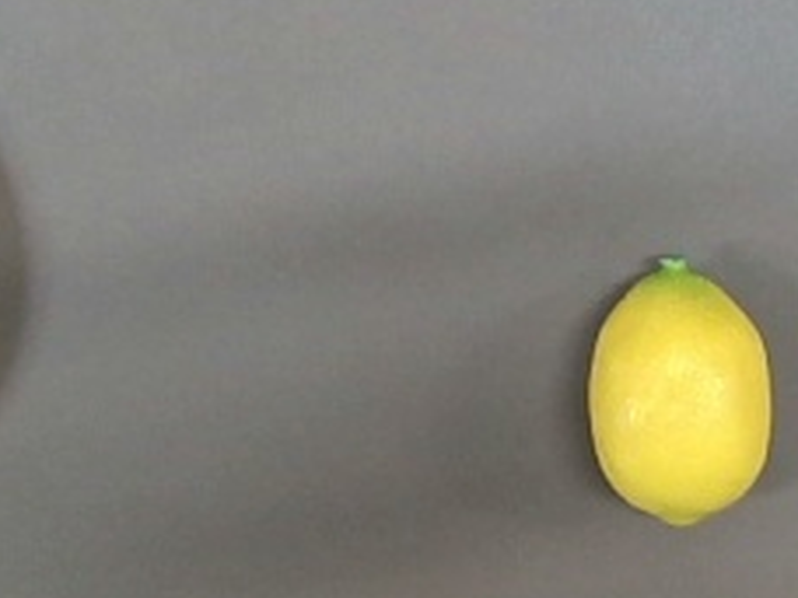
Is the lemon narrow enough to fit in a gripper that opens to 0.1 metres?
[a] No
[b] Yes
b
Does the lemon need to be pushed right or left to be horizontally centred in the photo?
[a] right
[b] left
b
